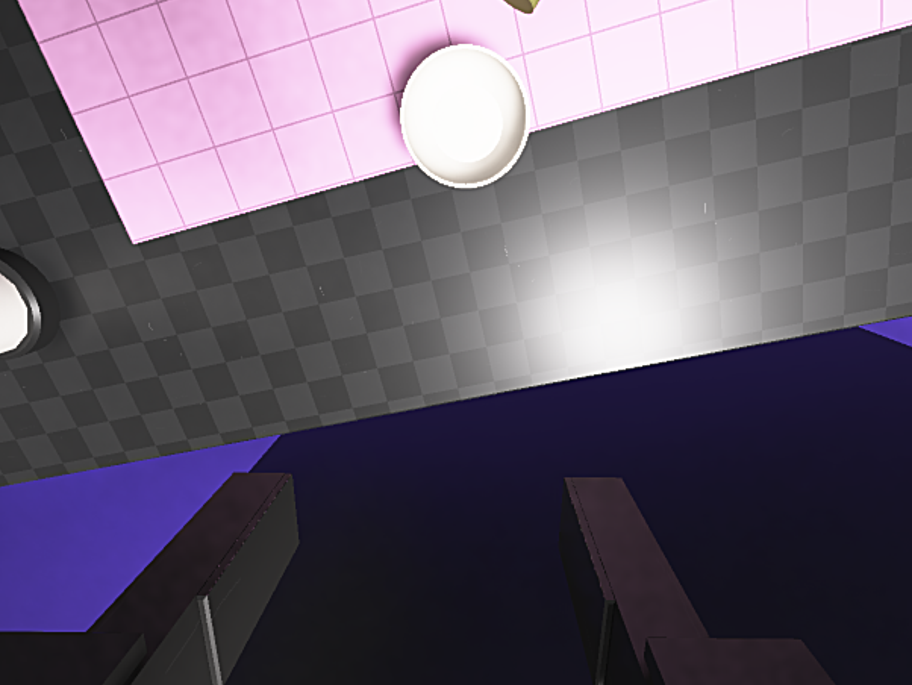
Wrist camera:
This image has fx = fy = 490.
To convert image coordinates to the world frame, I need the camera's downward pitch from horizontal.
72°

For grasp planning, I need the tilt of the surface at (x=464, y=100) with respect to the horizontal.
0°

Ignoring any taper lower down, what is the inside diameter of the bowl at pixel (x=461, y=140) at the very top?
0.081 meters

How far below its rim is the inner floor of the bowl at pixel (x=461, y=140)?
0.024 meters

